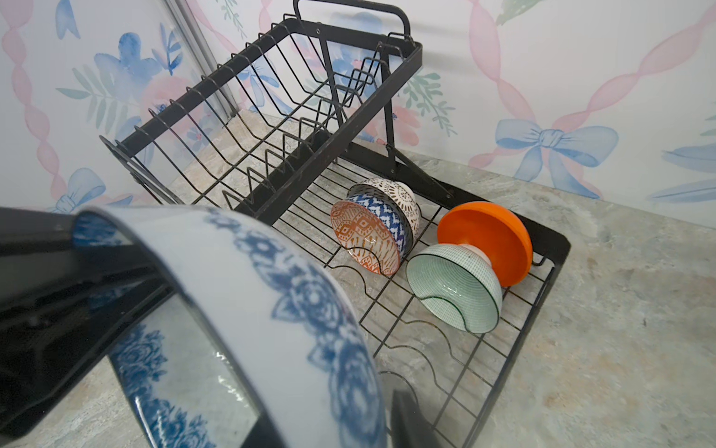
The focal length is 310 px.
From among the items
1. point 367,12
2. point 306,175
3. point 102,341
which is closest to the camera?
point 102,341

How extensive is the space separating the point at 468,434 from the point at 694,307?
29.9 centimetres

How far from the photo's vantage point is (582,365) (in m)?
0.37

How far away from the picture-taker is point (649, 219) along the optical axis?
45.0cm

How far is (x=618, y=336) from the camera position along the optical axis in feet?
1.24

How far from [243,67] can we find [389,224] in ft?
0.84

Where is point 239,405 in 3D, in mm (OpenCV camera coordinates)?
(-49, 70, 125)

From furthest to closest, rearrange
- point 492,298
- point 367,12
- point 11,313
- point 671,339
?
point 367,12
point 671,339
point 492,298
point 11,313

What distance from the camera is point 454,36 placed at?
1.385 ft

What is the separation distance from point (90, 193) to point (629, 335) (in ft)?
2.91

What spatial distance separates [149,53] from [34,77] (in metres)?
0.19

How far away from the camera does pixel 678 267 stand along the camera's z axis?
0.41 m

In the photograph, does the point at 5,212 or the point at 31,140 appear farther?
the point at 31,140

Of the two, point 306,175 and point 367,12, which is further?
point 367,12

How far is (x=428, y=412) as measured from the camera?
36.1cm

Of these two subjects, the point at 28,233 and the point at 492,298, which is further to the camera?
the point at 492,298

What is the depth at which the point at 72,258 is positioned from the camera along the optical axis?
8.7 cm

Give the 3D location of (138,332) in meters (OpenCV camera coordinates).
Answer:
(-0.087, 0.040, 0.119)

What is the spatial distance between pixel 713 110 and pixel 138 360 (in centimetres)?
53.8

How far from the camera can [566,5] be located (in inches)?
13.70

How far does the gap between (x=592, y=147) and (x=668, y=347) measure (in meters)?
0.24

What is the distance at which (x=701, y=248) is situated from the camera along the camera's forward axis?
1.377 ft

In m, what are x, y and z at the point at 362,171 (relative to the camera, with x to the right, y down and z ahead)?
(0.004, -0.090, 0.579)
